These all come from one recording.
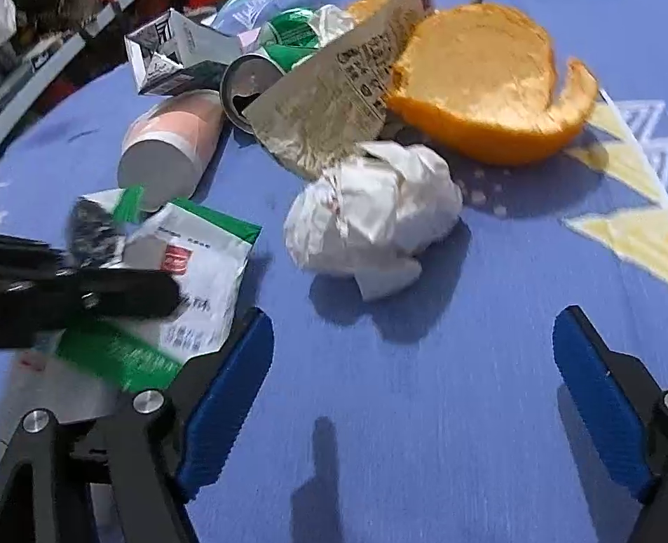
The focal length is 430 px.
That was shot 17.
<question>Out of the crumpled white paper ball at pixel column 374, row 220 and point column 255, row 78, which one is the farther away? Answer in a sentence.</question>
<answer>I'd go with point column 255, row 78.</answer>
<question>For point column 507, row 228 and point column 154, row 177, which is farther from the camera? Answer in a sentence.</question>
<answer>That's point column 154, row 177.</answer>
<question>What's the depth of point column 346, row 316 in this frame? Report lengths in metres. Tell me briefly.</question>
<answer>0.179 m from the camera.</answer>
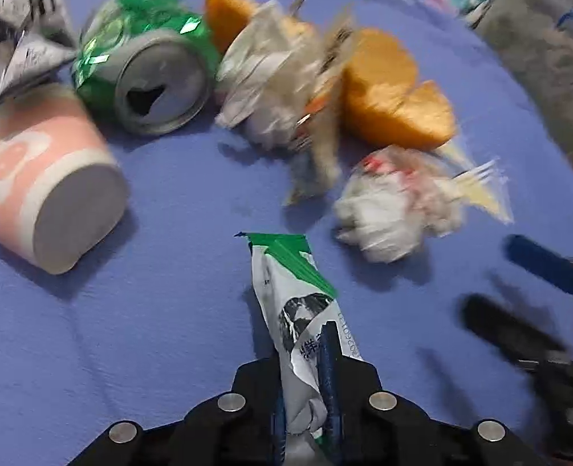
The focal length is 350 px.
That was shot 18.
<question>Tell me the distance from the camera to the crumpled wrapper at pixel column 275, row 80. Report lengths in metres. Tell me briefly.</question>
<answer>0.153 m, roughly.</answer>
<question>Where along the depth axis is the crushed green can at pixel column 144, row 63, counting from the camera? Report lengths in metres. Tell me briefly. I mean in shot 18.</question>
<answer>Maybe 0.149 m.</answer>
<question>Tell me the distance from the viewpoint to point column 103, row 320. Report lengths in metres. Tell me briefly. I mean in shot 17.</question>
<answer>Somewhere near 0.156 m.</answer>
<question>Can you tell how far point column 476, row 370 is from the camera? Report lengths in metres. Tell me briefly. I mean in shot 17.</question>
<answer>0.146 m from the camera.</answer>
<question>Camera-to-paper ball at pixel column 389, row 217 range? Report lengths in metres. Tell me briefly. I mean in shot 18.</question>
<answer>Somewhere near 0.160 m.</answer>
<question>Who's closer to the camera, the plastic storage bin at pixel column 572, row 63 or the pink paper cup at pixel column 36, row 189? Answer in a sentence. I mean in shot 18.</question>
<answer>The pink paper cup is the nearer one.</answer>
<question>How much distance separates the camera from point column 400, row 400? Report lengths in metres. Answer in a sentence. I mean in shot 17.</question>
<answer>It's about 0.150 m away.</answer>
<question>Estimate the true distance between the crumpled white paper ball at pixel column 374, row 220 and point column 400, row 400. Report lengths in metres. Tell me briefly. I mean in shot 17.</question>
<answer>0.065 m or so.</answer>
